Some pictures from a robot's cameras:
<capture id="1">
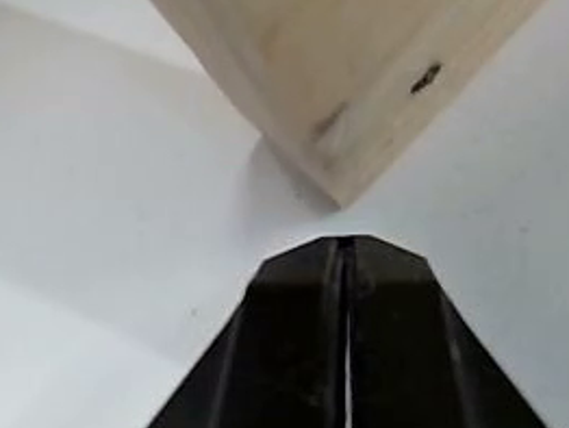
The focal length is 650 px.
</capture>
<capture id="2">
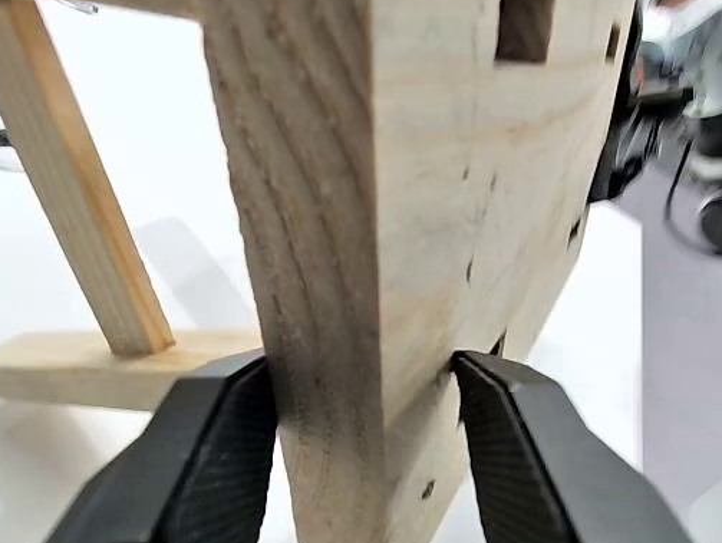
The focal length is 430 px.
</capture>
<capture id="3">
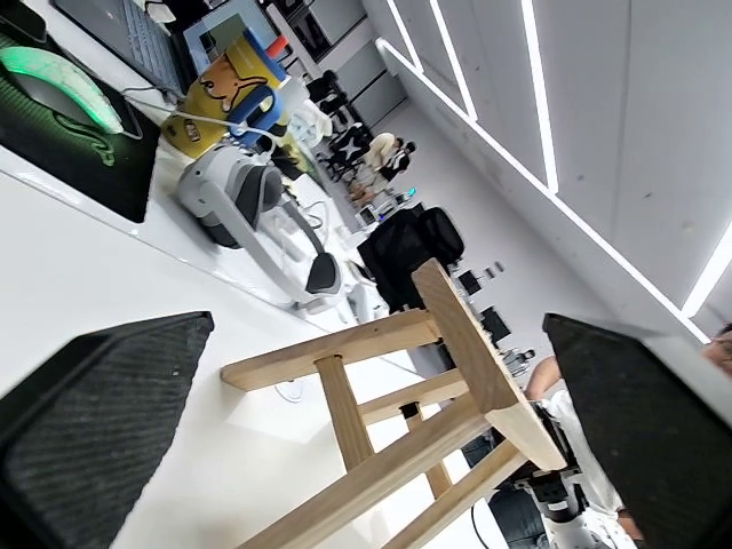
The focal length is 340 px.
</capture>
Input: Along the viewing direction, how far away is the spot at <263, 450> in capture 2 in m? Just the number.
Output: 0.081
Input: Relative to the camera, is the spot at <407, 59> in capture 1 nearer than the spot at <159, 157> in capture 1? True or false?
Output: True
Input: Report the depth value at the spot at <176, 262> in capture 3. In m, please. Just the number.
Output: 0.403
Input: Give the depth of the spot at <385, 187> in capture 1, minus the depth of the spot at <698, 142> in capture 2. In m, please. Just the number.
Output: -0.242
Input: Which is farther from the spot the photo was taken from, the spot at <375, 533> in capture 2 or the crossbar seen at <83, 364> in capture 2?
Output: crossbar seen at <83, 364> in capture 2
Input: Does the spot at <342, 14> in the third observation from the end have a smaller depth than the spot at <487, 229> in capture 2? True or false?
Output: True
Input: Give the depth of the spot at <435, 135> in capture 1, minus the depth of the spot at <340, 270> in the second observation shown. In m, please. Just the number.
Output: 0.039
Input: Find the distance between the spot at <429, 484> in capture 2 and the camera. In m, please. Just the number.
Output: 0.112
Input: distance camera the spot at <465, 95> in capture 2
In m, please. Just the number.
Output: 0.078
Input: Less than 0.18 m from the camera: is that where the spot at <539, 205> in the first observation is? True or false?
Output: True
